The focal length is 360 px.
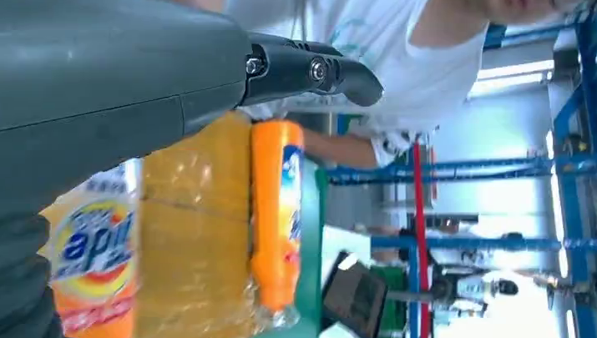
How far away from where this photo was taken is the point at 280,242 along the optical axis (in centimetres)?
49.1

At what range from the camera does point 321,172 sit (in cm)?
82.1

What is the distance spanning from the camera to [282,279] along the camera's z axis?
0.490 m

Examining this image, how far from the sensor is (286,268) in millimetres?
493

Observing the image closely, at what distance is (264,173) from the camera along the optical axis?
0.510m

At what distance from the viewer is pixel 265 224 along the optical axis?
1.625 ft
